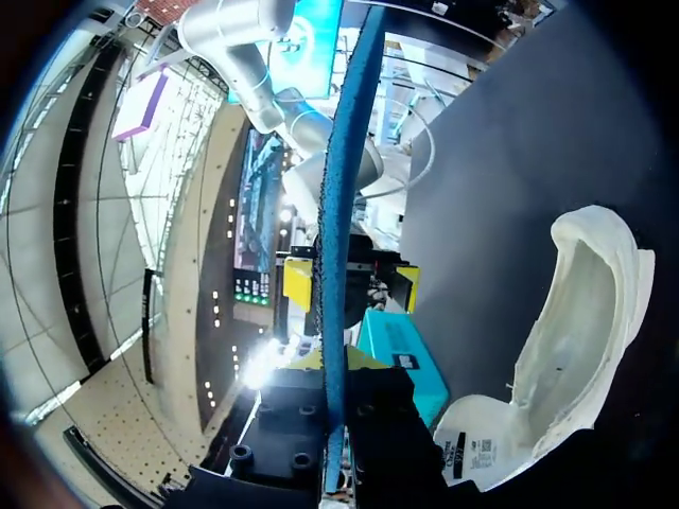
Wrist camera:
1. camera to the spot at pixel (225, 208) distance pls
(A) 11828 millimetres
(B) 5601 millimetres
(B) 5601 millimetres
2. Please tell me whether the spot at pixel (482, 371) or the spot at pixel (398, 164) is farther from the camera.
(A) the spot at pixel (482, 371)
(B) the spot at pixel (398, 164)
(B) the spot at pixel (398, 164)
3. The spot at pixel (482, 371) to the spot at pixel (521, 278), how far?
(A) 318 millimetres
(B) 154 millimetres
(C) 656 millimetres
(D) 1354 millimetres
(B) 154 millimetres
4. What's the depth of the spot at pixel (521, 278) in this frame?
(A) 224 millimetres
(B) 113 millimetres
(A) 224 millimetres
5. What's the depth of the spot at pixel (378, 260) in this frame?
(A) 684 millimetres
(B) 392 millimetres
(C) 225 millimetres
(C) 225 millimetres
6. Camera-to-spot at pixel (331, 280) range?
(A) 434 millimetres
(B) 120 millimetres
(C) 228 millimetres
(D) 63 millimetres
(D) 63 millimetres
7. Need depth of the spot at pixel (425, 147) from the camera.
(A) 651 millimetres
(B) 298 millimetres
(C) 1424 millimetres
(A) 651 millimetres
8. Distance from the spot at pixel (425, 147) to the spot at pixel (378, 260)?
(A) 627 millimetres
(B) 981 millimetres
(A) 627 millimetres
